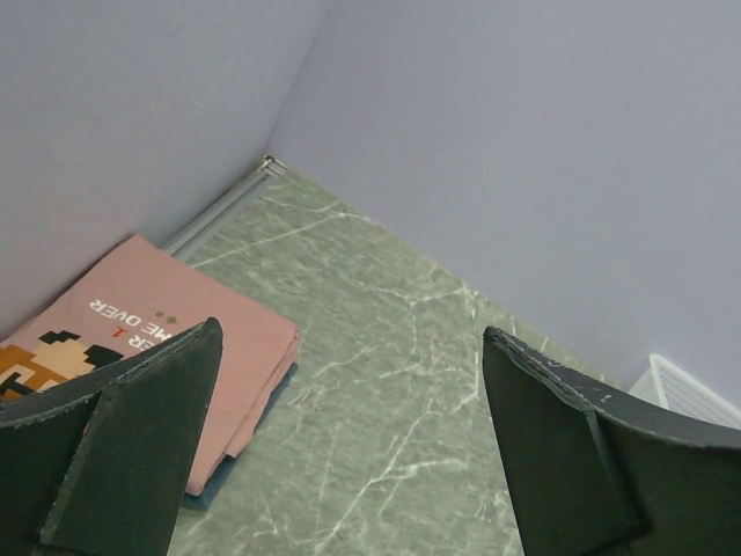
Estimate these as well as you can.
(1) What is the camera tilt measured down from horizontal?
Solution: 38°.
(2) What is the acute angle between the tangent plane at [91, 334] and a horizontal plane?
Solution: 3°.
